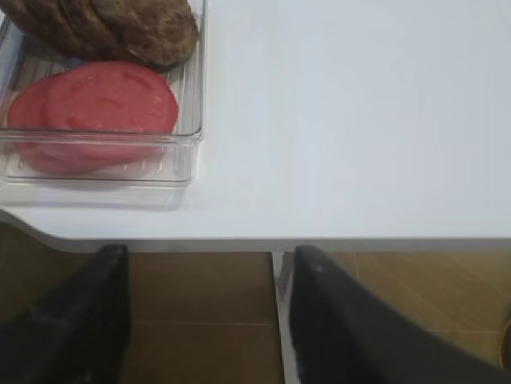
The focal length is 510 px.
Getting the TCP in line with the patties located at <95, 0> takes 3.0in left and 2.1in up.
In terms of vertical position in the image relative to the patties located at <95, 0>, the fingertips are further down.
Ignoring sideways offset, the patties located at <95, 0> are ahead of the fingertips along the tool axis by 9.8in.
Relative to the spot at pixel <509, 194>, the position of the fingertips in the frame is lower.
